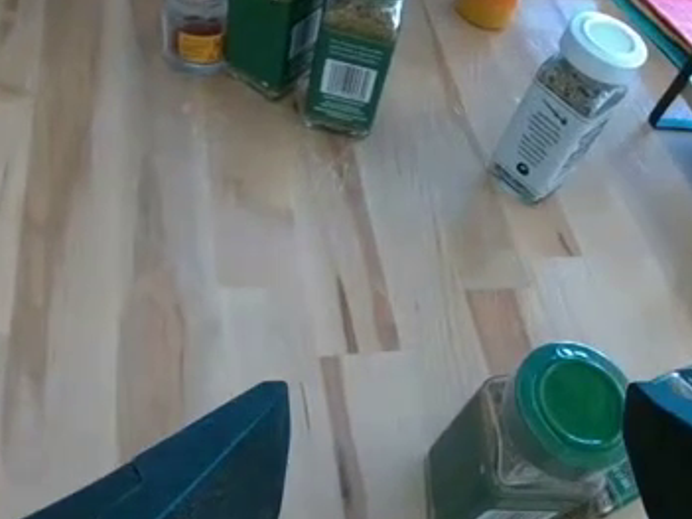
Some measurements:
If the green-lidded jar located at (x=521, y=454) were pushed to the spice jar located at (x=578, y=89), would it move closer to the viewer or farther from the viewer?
Farther.

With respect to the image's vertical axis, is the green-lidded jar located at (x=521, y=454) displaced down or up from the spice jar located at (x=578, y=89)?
Down.

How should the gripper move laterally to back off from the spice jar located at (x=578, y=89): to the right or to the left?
Left.

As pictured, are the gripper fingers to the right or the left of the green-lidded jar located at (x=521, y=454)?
Left.

